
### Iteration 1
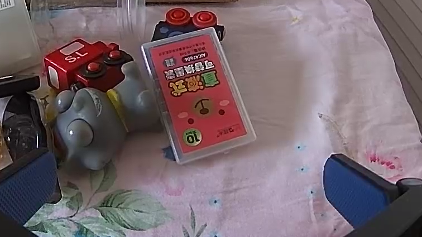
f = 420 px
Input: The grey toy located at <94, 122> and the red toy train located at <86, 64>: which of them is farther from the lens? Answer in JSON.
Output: {"result": "red toy train"}

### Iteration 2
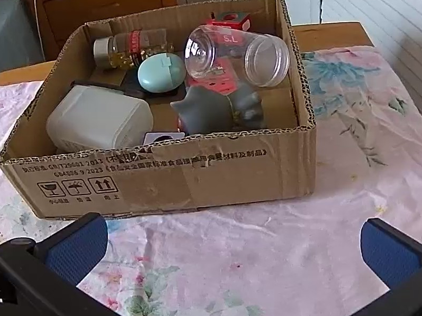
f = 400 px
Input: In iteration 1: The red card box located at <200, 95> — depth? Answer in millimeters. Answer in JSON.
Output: {"result_mm": 283}
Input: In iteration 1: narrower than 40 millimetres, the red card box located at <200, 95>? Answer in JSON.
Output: {"result": false}
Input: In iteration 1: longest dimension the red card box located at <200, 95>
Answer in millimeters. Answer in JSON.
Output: {"result_mm": 88}
